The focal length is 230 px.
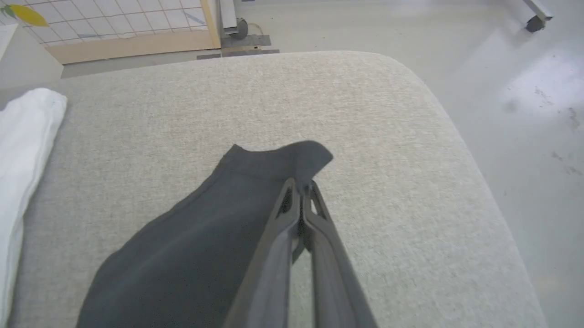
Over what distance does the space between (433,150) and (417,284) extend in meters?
0.110

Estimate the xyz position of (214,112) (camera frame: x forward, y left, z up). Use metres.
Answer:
(0.178, 0.060, 0.041)

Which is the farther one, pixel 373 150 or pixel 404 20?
pixel 404 20

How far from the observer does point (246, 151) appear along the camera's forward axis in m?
0.166

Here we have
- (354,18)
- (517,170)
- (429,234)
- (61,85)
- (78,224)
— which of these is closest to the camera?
(78,224)

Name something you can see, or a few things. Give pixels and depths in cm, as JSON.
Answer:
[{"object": "garment", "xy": [205, 219], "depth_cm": 14.5}]

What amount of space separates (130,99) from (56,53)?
0.675m

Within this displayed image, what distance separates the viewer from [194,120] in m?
0.173

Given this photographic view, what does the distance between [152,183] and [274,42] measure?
2.132 ft

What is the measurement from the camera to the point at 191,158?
159 mm

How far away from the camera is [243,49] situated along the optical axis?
0.648 metres

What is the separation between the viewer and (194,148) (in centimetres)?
16.3

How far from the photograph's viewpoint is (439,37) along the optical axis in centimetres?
73.2

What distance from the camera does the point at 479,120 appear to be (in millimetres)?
616

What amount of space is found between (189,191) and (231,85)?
0.319ft

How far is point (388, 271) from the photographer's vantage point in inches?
5.73

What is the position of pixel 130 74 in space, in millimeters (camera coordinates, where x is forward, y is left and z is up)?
(195, 142, 79)
